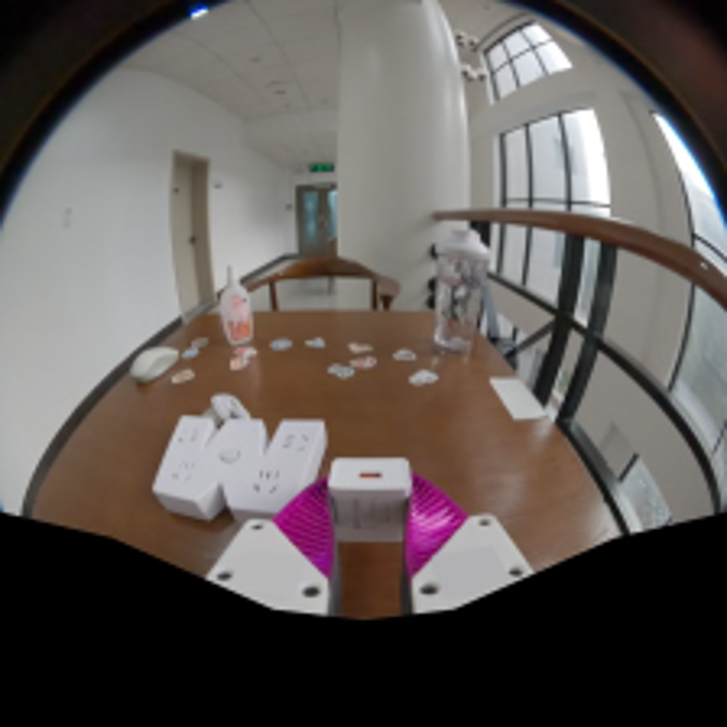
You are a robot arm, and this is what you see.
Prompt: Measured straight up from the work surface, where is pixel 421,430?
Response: 0.000 m

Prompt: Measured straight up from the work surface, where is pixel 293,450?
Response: 0.033 m

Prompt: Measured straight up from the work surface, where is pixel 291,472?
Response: 0.034 m

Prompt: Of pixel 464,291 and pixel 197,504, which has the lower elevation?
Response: pixel 197,504

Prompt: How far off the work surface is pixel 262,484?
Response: 0.033 m

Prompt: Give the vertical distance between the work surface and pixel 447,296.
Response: 0.102 m

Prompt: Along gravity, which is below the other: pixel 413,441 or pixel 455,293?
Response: pixel 413,441

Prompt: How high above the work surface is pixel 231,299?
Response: 0.091 m

